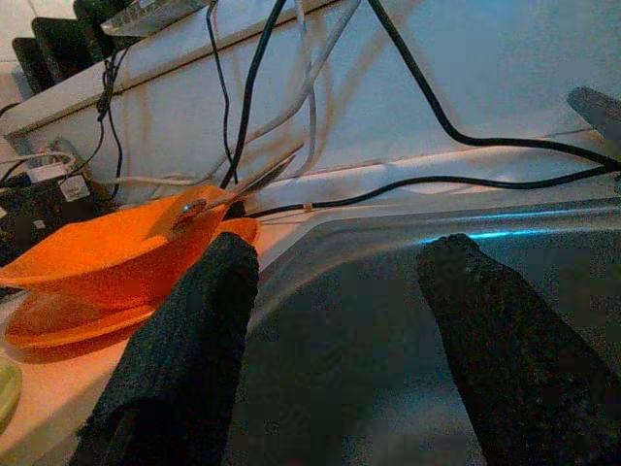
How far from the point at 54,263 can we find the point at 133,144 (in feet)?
0.937

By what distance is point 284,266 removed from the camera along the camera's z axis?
31.9cm

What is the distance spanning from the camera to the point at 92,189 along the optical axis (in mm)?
621

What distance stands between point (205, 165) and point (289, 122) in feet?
0.477

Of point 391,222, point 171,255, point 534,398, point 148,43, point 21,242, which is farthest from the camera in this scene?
point 21,242

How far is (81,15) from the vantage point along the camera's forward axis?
1.928 ft

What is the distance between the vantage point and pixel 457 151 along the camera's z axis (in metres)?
0.360

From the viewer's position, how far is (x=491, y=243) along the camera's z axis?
0.281m

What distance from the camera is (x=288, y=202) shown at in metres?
0.457

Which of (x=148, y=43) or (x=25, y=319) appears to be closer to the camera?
(x=25, y=319)

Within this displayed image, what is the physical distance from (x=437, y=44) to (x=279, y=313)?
0.254m

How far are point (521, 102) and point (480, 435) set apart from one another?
0.310 metres

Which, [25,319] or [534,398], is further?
[25,319]

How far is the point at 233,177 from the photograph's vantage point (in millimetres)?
447

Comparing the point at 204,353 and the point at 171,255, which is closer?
the point at 204,353

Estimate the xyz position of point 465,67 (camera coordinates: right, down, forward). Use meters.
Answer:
(0.129, -0.132, 0.321)

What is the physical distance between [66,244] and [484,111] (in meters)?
0.396

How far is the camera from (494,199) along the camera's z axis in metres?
0.323

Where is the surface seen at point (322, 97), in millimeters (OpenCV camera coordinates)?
(14, -133, 398)

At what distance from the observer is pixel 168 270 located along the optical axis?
289 millimetres

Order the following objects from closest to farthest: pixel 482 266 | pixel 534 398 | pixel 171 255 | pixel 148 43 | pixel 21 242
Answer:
1. pixel 534 398
2. pixel 482 266
3. pixel 171 255
4. pixel 148 43
5. pixel 21 242

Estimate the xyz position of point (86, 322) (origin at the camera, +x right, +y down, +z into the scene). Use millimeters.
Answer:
(-171, 73, 300)

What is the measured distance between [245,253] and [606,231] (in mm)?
253
